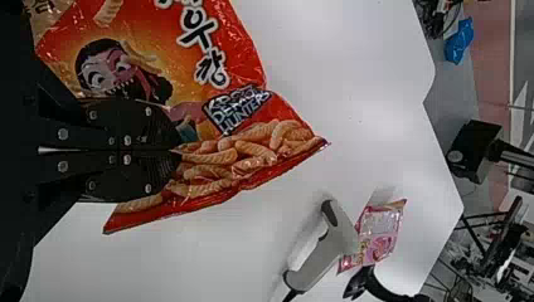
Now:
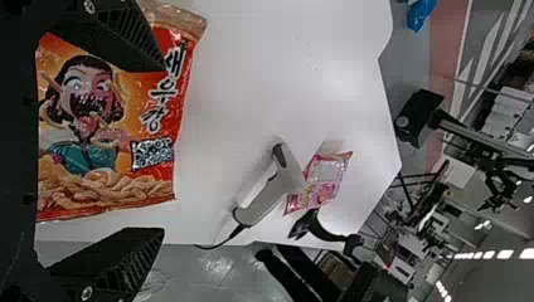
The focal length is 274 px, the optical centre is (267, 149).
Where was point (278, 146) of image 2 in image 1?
[327, 203]
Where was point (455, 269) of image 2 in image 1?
out of view
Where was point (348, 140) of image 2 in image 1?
[399, 186]
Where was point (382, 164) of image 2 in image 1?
[441, 208]
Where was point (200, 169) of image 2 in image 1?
[249, 233]
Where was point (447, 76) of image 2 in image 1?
[500, 103]
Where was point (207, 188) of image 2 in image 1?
[256, 252]
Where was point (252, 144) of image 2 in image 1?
[300, 203]
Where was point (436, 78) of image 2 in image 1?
[487, 107]
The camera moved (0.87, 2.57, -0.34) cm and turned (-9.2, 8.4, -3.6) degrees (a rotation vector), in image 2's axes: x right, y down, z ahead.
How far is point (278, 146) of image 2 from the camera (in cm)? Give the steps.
Match in image 1: (327, 203)
Lens distortion: small
Without the rotation = (327, 203) rotated by (9.2, -8.4, 3.6) degrees = (283, 160)
Parallax in y = 160 − 146 = 14 px
Pixels from centre = 160 − 149 = 11 px
Depth = (focal length × move down − pixels from centre × move ahead) / parallax = (274 × 2.57 − 11 × (-0.34)) / 14 = (704.18 − (-3.74)) / 14 = 707.92 / 14 = 50.6 cm
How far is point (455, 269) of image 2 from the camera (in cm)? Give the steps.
Match in image 1: out of view, so can't triangulate
Estimated depth ≈ 686.3 cm
